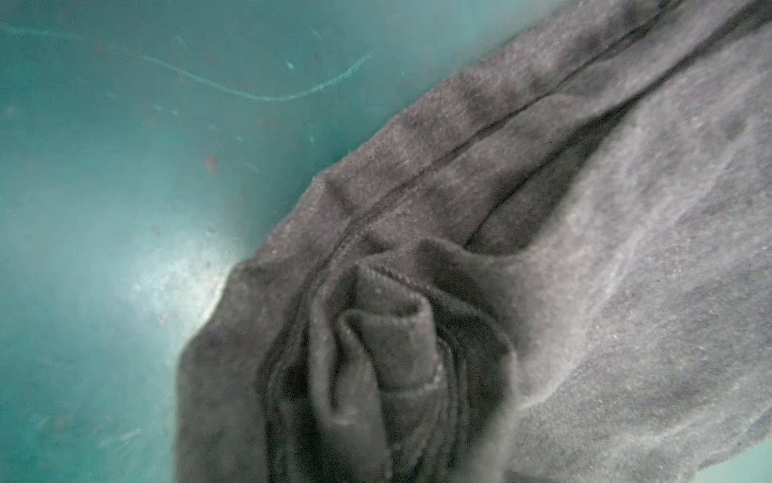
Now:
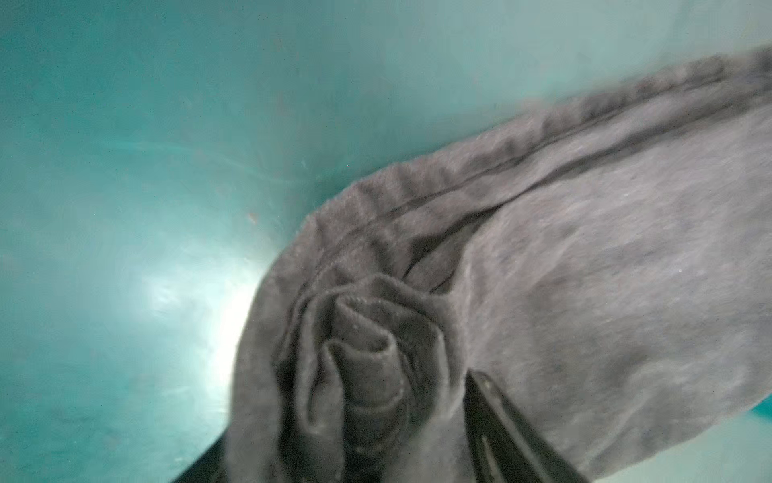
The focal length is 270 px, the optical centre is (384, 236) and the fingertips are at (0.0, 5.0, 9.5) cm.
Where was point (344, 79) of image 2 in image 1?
out of view
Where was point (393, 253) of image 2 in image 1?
[463, 203]
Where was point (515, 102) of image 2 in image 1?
out of view
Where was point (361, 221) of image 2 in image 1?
[408, 172]
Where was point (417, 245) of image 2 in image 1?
[501, 185]
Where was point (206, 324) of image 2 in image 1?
[154, 336]
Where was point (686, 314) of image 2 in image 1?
out of view
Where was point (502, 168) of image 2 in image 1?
[619, 48]
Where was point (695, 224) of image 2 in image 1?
out of view
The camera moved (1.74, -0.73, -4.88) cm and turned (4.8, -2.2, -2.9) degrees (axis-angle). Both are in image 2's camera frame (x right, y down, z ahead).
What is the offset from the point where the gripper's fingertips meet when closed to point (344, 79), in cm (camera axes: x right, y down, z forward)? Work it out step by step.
Same point in image 1: out of view, so can't triangulate
Depth ≈ 12.6 cm
Right of the camera ≈ -1.9 cm
Down from the camera ≈ -6.9 cm
Offset = (right, down, depth) - fingertips = (-1.9, -6.9, 12.6) - (0.0, 5.0, 9.5) = (-1.9, -11.9, 3.1) cm
Between the fingers? no
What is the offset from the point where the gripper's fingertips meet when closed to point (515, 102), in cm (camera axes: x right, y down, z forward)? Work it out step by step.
Same point in image 1: out of view, so can't triangulate
Depth ≈ 13.9 cm
Right of the camera ≈ 6.8 cm
Down from the camera ≈ -6.5 cm
Offset = (right, down, depth) - fingertips = (6.8, -6.5, 13.9) - (0.0, 5.0, 9.5) = (6.8, -11.5, 4.4) cm
Between the fingers? no
